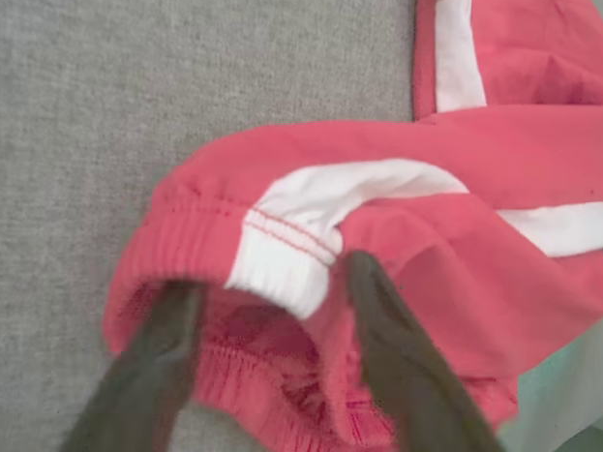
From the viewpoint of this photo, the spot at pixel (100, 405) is 6.8 centimetres away.
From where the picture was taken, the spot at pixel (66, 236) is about 10.8 centimetres away.
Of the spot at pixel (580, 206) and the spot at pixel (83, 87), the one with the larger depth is the spot at pixel (580, 206).
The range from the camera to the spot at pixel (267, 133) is 12.5 centimetres.
